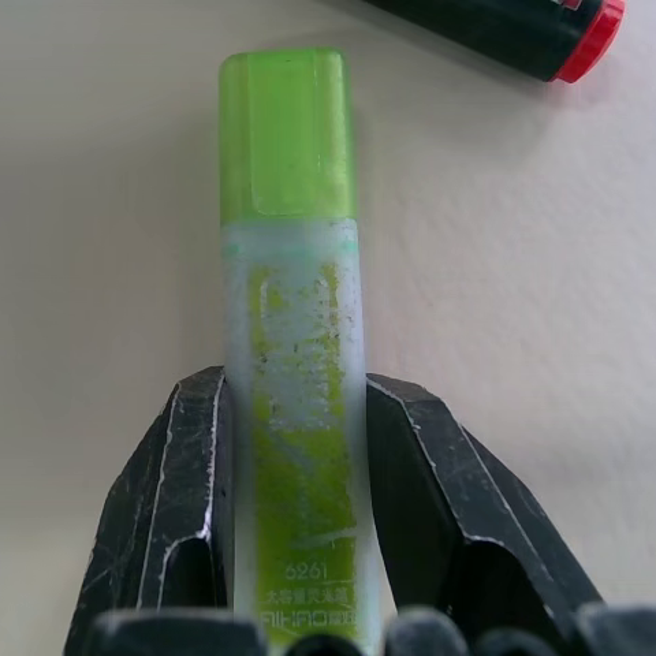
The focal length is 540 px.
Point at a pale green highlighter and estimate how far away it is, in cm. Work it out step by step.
Position in the image: (305, 552)
Opposite edges: (228, 355), (363, 350)
Size in pixels = √((363 − 228)² + (355 − 350)²) = 135 px
Physical size ≈ 2.2 cm
Distance = focal length × physical size / size in pixels = 540 × 2.2 / 135 = 8.8 cm
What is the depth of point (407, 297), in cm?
10.5
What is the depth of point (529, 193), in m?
0.106
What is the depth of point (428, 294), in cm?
10.5
